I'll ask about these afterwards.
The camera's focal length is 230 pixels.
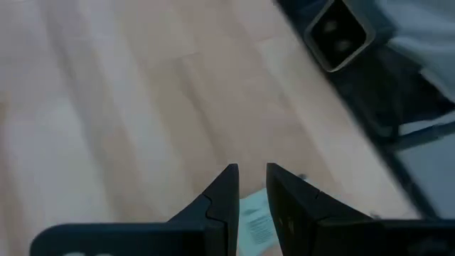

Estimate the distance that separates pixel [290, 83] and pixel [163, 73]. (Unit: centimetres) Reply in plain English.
About 9.7 centimetres.
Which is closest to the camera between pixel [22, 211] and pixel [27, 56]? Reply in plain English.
Pixel [22, 211] is in front.
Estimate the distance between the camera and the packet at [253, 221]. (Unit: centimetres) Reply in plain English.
I'd estimate 13.7 centimetres.
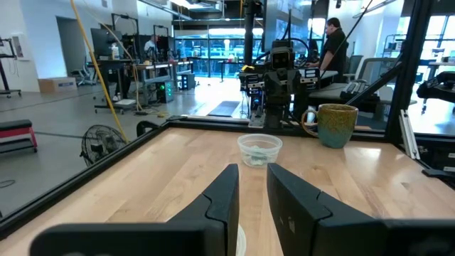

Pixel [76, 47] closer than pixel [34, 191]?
Nope.
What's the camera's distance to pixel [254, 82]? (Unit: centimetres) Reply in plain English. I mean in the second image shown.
I'd say 60.9 centimetres.
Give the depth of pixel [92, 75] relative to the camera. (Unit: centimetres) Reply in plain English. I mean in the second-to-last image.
Looks like 15.7 centimetres.
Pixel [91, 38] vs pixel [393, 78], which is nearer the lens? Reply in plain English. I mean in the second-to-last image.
Pretty sure it's pixel [91, 38].
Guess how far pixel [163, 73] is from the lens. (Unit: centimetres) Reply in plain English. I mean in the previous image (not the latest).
It's 16.6 centimetres away.
